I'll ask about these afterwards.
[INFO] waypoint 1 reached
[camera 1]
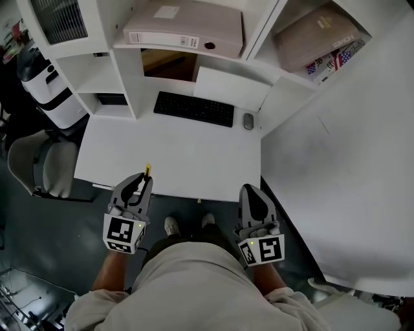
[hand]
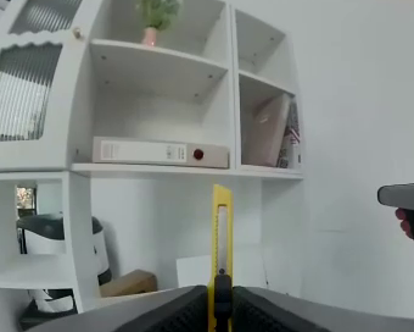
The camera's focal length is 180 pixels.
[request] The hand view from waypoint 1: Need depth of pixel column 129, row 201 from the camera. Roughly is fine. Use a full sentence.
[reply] Pixel column 129, row 201 lies at roughly 127 cm from the camera.
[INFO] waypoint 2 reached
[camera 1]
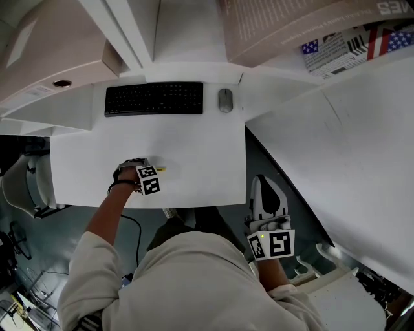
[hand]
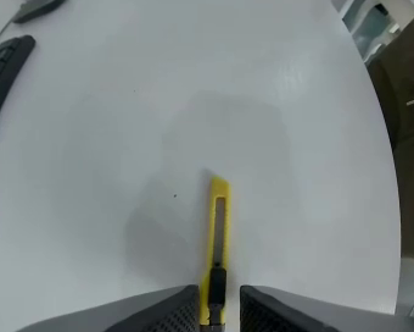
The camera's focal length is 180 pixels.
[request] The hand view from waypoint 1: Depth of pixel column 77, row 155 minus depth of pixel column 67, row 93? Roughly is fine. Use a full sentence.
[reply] With pixel column 67, row 93 set to zero depth, pixel column 77, row 155 sits at 5 cm.
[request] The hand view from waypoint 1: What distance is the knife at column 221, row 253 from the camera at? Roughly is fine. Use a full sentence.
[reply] The range from the camera to the knife at column 221, row 253 is 10 cm.
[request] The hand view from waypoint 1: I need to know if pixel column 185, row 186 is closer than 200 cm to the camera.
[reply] yes
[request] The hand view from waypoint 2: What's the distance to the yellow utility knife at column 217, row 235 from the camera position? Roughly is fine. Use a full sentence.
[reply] Seen from the camera, the yellow utility knife at column 217, row 235 lies at a depth of 10 cm.
